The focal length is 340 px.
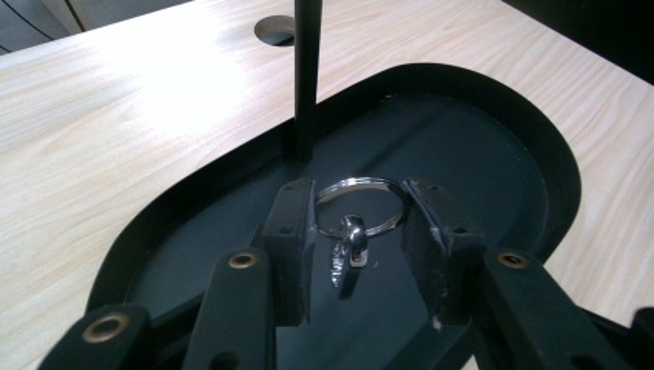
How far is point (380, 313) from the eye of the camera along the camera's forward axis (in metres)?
0.177

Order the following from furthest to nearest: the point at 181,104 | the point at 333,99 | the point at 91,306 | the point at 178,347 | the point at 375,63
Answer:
the point at 375,63, the point at 181,104, the point at 333,99, the point at 91,306, the point at 178,347

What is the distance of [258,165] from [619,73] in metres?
0.361

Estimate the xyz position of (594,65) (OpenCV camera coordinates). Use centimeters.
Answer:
(26.4, -11.8, 32.8)

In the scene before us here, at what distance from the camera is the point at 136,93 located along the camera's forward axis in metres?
0.244

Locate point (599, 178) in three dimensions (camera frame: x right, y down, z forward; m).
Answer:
(0.203, -0.005, 0.248)

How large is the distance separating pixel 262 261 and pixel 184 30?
0.940ft

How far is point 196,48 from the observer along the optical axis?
278 mm

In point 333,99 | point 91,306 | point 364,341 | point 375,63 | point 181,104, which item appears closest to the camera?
point 91,306

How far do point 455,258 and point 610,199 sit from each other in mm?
239

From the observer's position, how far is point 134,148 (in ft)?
0.718

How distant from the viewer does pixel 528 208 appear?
0.734ft

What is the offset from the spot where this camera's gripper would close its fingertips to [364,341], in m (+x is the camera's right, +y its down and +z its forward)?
(0.009, 0.072, 0.056)

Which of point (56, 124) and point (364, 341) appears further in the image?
point (56, 124)

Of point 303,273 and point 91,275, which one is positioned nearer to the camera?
point 303,273

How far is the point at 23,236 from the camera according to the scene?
0.181 meters

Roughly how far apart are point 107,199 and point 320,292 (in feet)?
0.450

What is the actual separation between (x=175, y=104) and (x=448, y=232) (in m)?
0.228

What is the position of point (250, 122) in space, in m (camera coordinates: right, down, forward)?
(-0.055, -0.045, 0.242)

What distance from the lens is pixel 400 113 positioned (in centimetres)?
25.7

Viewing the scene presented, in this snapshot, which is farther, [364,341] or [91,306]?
[364,341]

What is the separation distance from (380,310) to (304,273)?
11.2cm

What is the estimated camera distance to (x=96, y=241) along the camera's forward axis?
0.184 metres

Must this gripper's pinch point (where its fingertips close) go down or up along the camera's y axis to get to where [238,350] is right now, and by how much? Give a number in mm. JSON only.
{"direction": "down", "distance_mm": 17}

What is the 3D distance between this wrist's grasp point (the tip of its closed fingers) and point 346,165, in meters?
0.114

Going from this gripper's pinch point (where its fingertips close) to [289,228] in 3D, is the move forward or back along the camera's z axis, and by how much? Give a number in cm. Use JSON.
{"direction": "back", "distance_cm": 3.4}

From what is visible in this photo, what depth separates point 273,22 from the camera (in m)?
0.315
